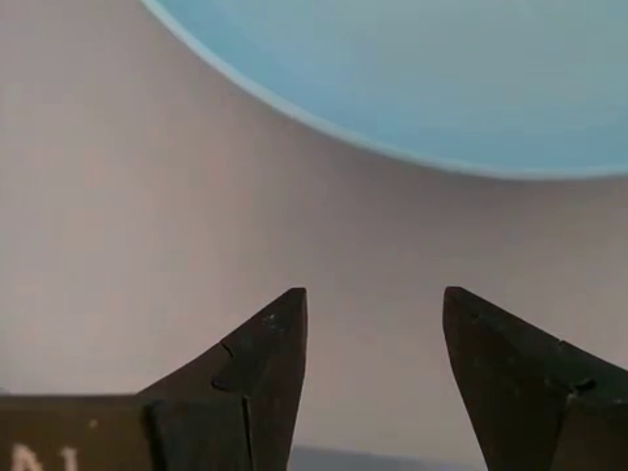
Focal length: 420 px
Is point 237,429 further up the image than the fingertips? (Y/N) N.
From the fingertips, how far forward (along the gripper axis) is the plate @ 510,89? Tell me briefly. Still 3.8 centimetres.
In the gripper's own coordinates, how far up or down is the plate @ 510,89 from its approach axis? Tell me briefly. The gripper should go 5.4 centimetres up.
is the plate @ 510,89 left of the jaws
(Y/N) N
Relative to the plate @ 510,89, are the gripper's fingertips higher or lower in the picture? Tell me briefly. The gripper's fingertips are lower in the picture.
